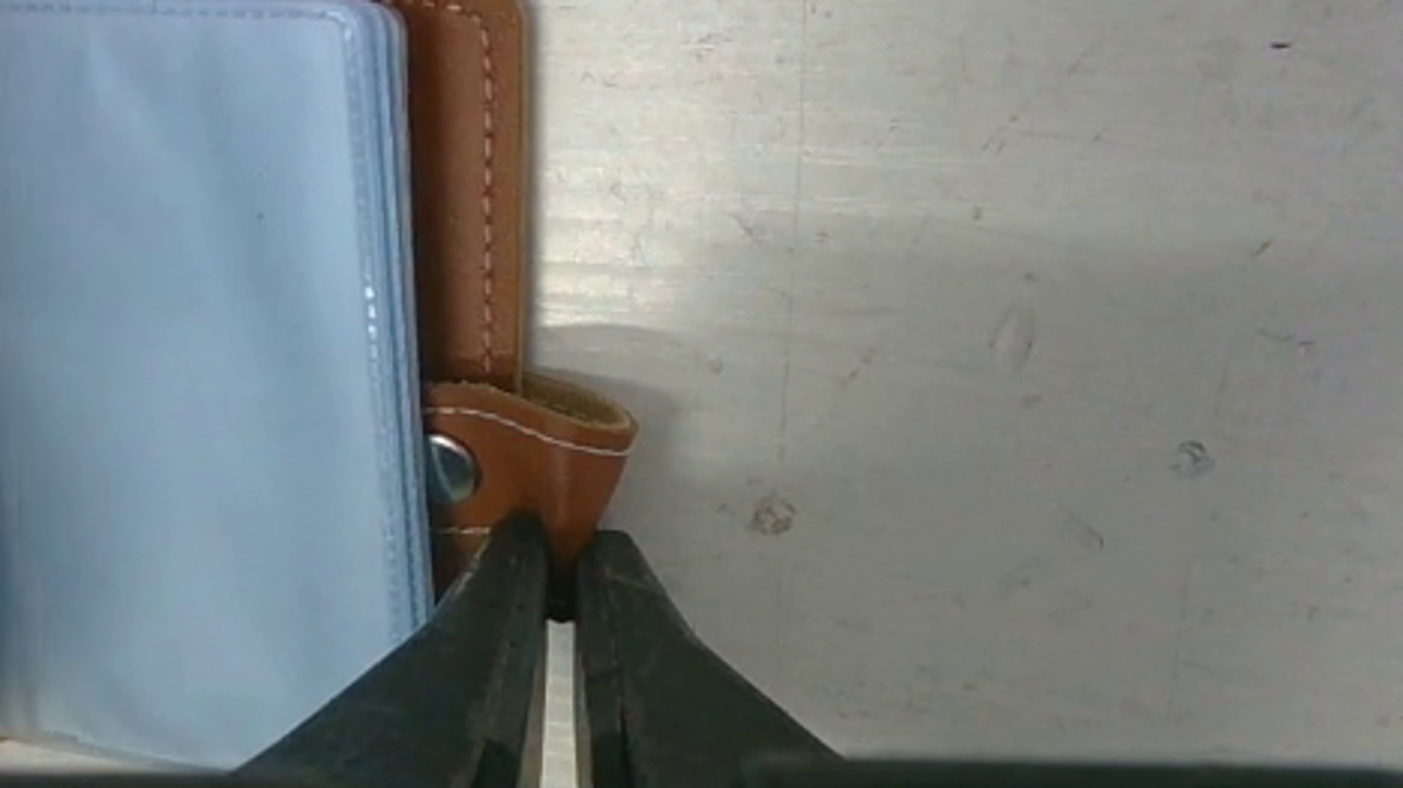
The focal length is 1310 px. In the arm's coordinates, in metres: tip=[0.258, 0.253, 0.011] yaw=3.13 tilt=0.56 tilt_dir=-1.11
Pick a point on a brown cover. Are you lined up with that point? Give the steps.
Brown cover: at (544, 432)
Spot straight below the gripper: (569, 534)
Offset right in the image ≈ 0.000 m
Offset up in the image ≈ 0.017 m
Image right, in the arm's axes = (cos(yaw), sin(yaw)) = (cos(3.13), sin(3.13)) = (-1.000, 0.012)
Image up, in the arm's axes = (-sin(yaw), cos(yaw)) = (-0.012, -1.000)
Move = offset right * image right + offset up * image up = 0.000 * (-1.000, 0.012) + 0.017 * (-0.012, -1.000) = (0.000, -0.017) m
New position = tip + move = (0.258, 0.253) + (0.000, -0.017) = (0.258, 0.236) m
Distance to move = sqrt(0.000^2 + (-0.017)^2) = 0.017 m
Lined up (within 0.02 m)? 0.017 < 0.02, so yes
